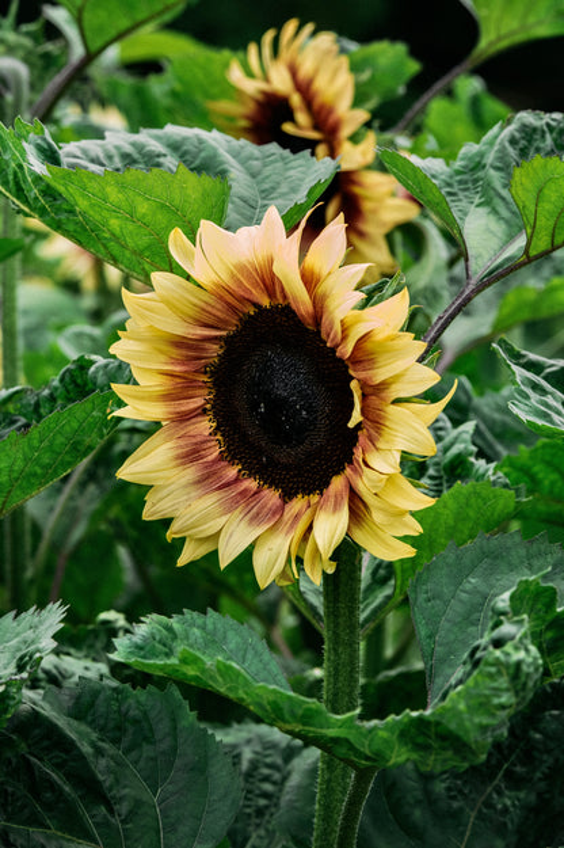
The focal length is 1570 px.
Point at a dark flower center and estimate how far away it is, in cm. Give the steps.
Location: (281, 403)
Endpoints: (254, 311), (308, 494)
Size in pixels = √((308 - 254)² + (494 - 311)²) = 191 px
Real size ≈ 8.4 cm
Distance = focal length × real size / size in pixels = 1570 × 8.4 / 191 = 69.0 cm
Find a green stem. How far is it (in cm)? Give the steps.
Location: (338, 684)
Endpoints: (327, 847), (346, 540)
Size in pixels = √((346 - 327)² + (847 - 540)²) = 308 px
Real size ≈ 13.0 cm
Distance = focal length × real size / size in pixels = 1570 × 13.0 / 308 = 66.3 cm
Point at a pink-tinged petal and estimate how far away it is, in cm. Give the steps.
Location: (163, 399)
Endpoints: (122, 399), (205, 398)
Size in pixels = √((205 - 122)² + (399 - 398)²) = 83 px
Real size ≈ 3.6 cm
Distance = focal length × real size / size in pixels = 1570 × 3.6 / 83 = 68.1 cm
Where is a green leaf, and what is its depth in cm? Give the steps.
Location: (330, 730)
Endpoints: (114, 657), (505, 722)
Size in pixels = √((505 - 114)² + (722 - 657)²) = 396 px
Real size ≈ 15.0 cm
Distance = focal length × real size / size in pixels = 1570 × 15.0 / 396 = 59.5 cm
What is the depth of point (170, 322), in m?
0.678
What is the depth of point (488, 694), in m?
0.572
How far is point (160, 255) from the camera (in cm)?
71.2
